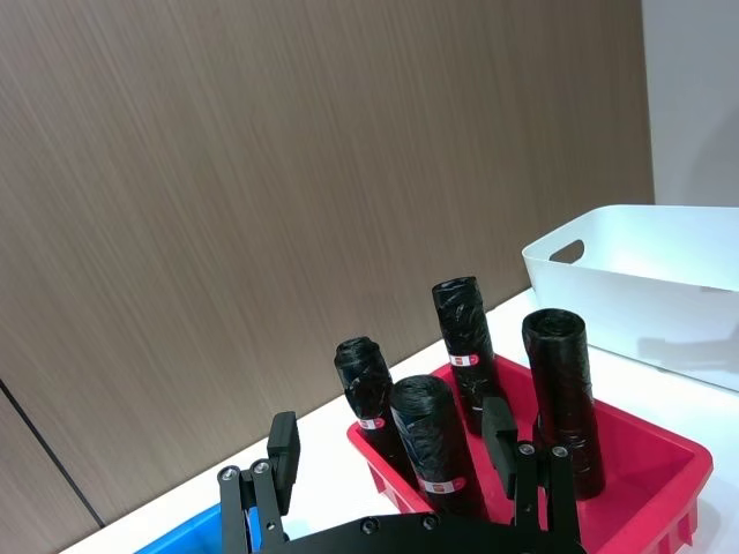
Prompt: How far off is pixel (99, 296) from pixel (209, 299) in centimetres?
Response: 11.0 cm

Prompt: Give me the direct distance from pixel (394, 31) to pixel (23, 39). (in centimetres)
Response: 38.5 cm

Prompt: Can you see whether pixel (99, 296) or pixel (258, 323) is farther from the camera?
Response: pixel (258, 323)

Prompt: dist pixel (258, 323) to pixel (709, 102) in centimetres?
Response: 76.3 cm

Prompt: Quick one: depth of pixel (709, 102) in centimetres?
Response: 70.9 cm

Prompt: how much farther is pixel (319, 44) compared to pixel (23, 39)
(in centimetres)
Response: 11.7 cm

Prompt: How far from the camera would you say pixel (209, 299) is in centimetres?
Response: 52.1 cm

Prompt: Along the viewing direction, how far away is pixel (394, 31) in centimetres?
Response: 56.1 cm

